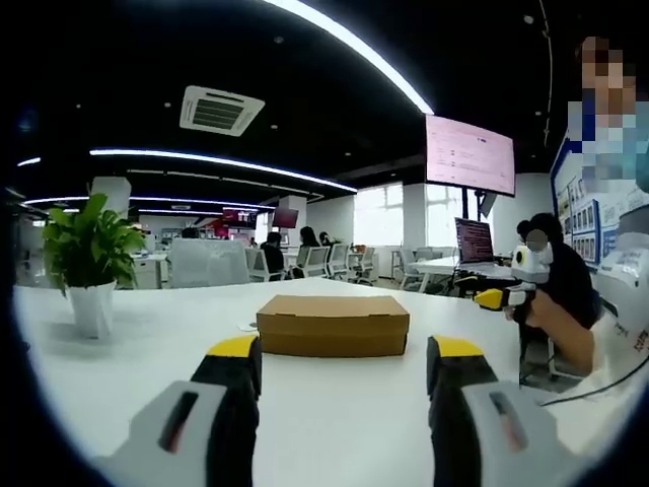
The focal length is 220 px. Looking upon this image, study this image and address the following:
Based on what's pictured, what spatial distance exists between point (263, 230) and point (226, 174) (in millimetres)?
1913

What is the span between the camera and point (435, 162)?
88.4 centimetres

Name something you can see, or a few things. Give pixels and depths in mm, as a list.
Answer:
- closed cardboard shoe box [332, 326]: 378 mm
- smooth white table [335, 406]: 239 mm

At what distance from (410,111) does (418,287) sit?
7.934ft

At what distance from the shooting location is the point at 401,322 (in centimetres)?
38.0

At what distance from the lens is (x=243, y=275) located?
1.130 metres

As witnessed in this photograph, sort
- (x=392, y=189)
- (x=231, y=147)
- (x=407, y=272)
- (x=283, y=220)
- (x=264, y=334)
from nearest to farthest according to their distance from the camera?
(x=264, y=334), (x=407, y=272), (x=231, y=147), (x=283, y=220), (x=392, y=189)

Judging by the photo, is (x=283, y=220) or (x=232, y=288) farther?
(x=283, y=220)

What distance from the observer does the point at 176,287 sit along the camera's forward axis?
0.826 meters

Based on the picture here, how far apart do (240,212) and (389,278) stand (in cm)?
372.7

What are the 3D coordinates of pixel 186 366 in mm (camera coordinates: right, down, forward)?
(-280, 218, 266)

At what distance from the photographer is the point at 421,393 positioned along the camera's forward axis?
25.6cm

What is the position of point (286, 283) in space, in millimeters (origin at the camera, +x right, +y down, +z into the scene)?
(-306, 210, 1181)

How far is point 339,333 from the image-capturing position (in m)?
0.380

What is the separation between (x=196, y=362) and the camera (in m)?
0.290

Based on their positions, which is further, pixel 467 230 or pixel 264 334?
pixel 467 230

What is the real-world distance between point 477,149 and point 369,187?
498.8cm

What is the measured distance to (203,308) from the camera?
0.593 metres
